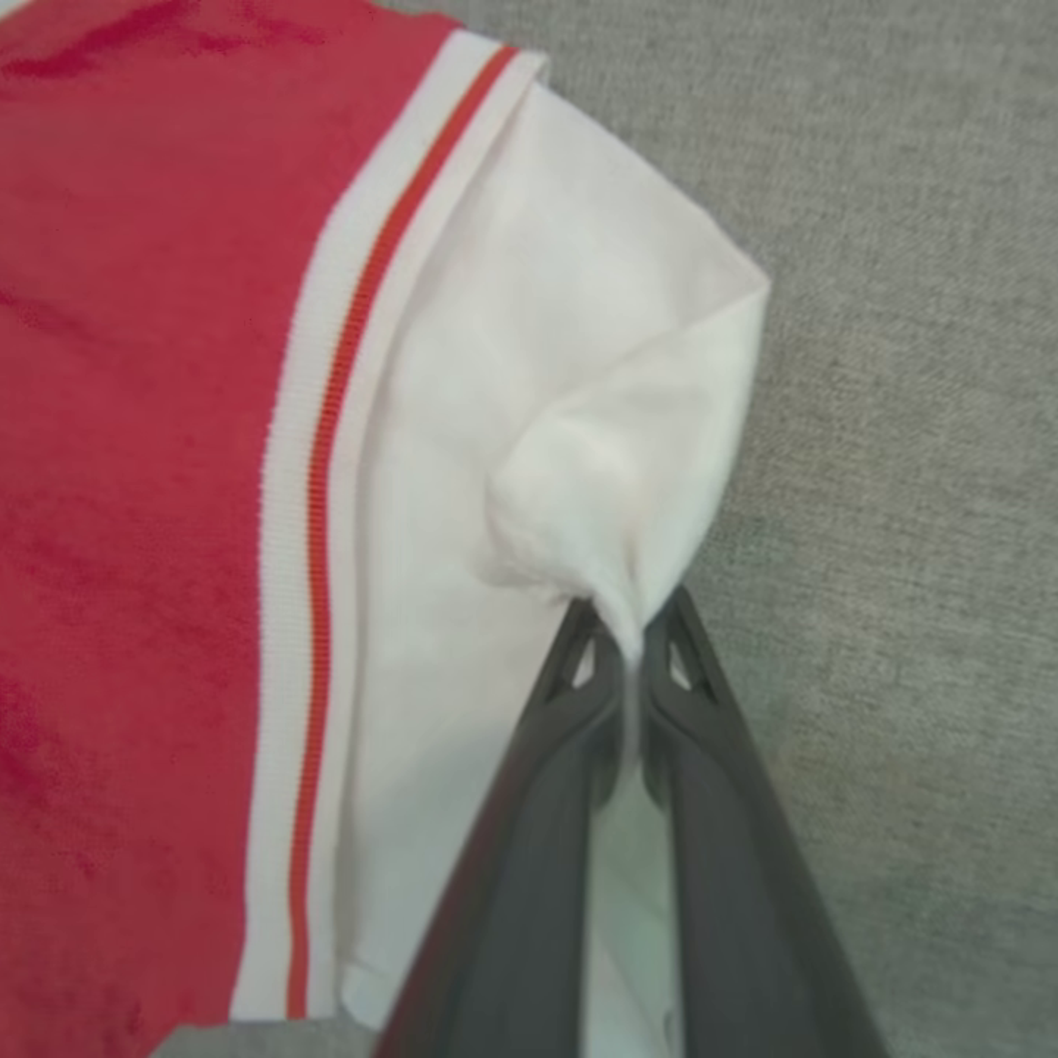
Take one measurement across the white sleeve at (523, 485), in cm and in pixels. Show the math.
True span ≈ 12.0 cm
Opposite edges: (339, 870), (668, 184)
Apparent span = sqrt((668 - 339)^2 + (870 - 184)^2) = 761 px
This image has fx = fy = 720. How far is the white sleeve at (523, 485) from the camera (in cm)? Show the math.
Depth = focal length * true span / apparent span = 720 * 12.0 / 761 = 11.4 cm
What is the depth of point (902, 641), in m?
0.112
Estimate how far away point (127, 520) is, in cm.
12.0
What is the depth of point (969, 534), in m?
0.111
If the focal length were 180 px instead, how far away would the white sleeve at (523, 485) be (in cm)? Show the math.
Depth = focal length * true span / apparent span = 180 * 12.0 / 761 = 2.8 cm
